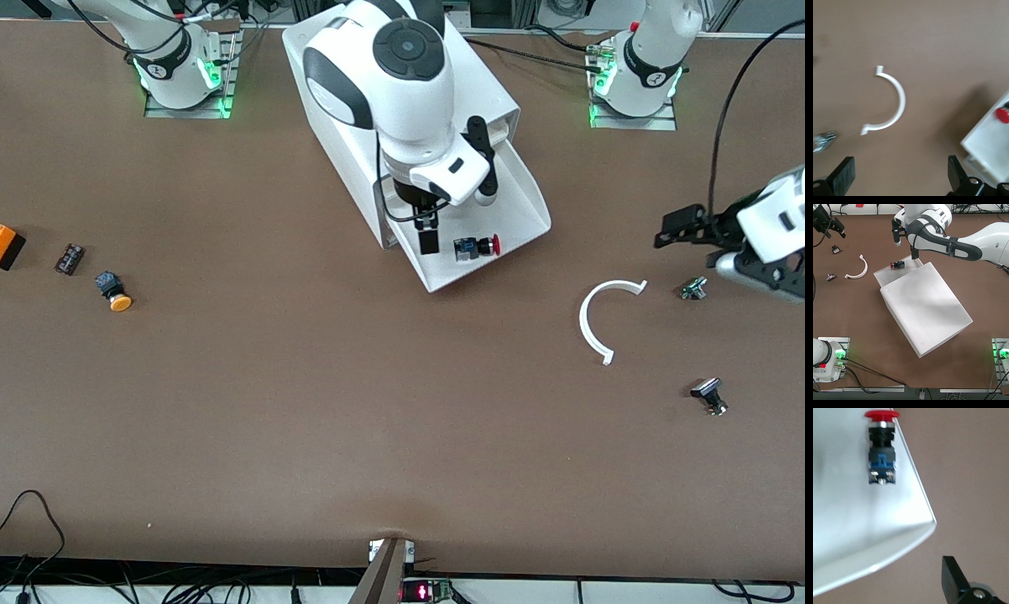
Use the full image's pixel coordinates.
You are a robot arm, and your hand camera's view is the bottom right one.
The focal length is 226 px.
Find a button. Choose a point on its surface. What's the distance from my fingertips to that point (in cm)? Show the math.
Where the fingertips would meet: at (878, 561), depth ~ 16.4 cm
Button: at (882, 449), depth ~ 24.0 cm
Ahead = object depth - fingertip depth = 24.0 - 16.4 = 7.6 cm
Right of the fingertips ~ -0.1 cm
Down from the fingertips ~ -9.2 cm
Total distance = sqrt(ahead**2 + right**2 + down**2) = sqrt(7.6**2 + (-0.1)**2 + (-9.2)**2) = 11.9 cm
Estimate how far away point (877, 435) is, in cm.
24.1
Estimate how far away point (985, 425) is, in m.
0.42
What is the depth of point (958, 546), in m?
0.43
